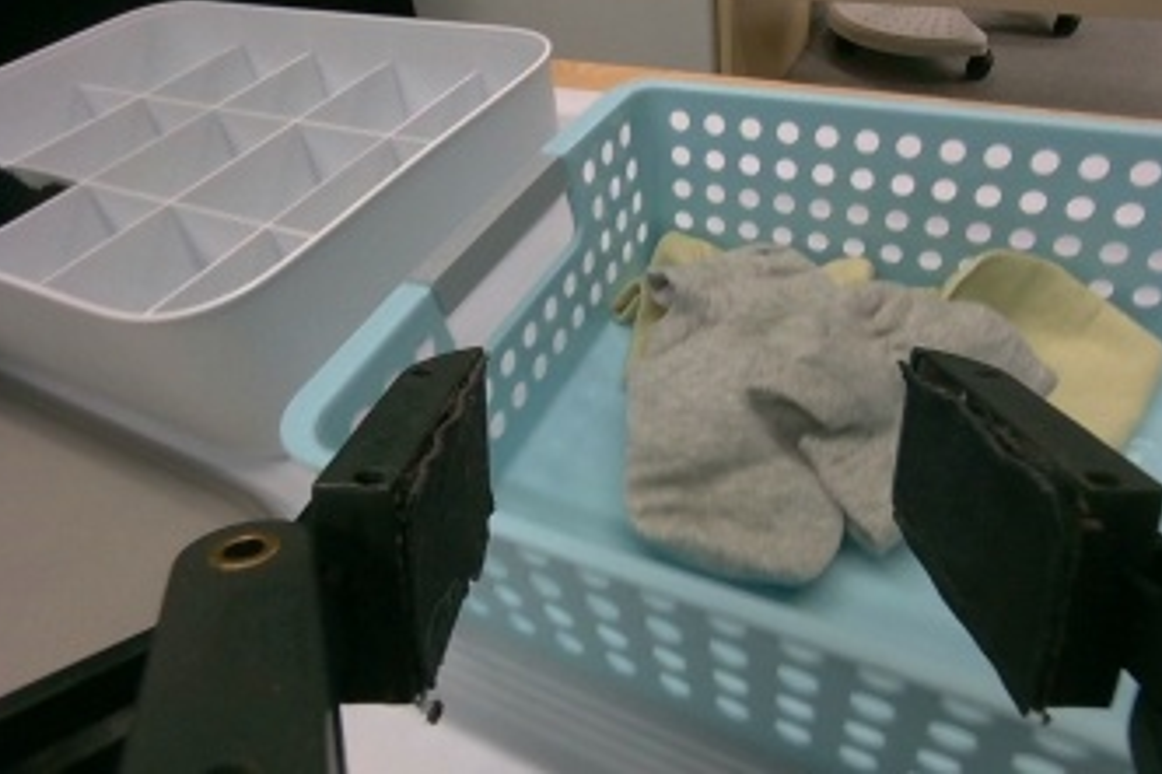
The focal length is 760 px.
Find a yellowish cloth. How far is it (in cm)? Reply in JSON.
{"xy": [1090, 344], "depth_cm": 26.8}
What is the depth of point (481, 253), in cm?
23.8
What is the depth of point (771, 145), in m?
0.30
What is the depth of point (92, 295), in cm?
31.2
